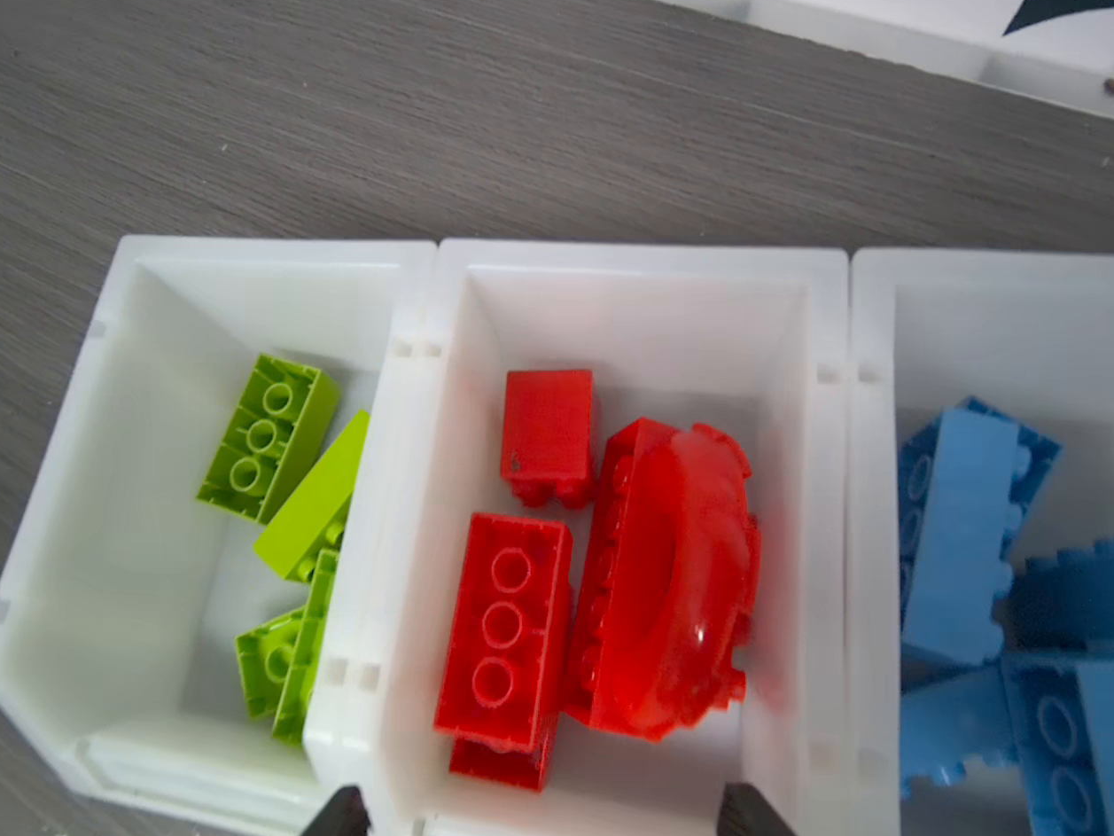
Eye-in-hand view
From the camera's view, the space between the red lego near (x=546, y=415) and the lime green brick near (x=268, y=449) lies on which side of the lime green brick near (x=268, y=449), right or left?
Right.
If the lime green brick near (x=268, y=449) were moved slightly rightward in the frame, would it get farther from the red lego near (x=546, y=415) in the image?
No.
